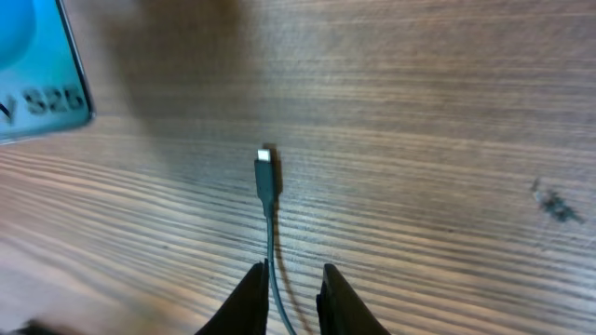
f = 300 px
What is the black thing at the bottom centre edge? gripper fingers
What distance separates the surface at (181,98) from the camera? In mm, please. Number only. 178
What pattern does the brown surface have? wood grain
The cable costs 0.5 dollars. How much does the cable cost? The cable costs 0.5 dollars.
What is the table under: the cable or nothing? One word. Cable
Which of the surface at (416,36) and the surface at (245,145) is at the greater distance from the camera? surface at (245,145)
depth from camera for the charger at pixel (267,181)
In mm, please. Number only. 170
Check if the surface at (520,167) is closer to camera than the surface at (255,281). no
